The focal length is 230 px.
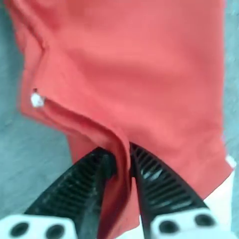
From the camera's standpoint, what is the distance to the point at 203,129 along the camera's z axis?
0.600 feet

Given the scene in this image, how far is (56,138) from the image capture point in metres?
0.16

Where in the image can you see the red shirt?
(137,75)

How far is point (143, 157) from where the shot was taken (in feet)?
0.39

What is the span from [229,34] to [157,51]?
81 millimetres

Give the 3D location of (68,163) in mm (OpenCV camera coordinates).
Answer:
(-38, 33, 173)

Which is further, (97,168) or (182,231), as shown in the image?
(97,168)

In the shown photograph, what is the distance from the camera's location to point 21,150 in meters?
0.16

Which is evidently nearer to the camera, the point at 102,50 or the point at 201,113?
the point at 102,50

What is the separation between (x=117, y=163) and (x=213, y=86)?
0.337ft

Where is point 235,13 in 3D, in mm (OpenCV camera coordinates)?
(97, -88, 185)

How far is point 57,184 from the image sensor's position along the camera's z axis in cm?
9.9

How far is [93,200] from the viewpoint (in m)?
0.10

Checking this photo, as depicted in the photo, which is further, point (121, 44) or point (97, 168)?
point (121, 44)

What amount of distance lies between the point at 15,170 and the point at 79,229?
0.11 m

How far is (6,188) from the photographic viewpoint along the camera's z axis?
0.17 meters

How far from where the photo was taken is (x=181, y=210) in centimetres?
8.2

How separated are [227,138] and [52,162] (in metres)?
0.18
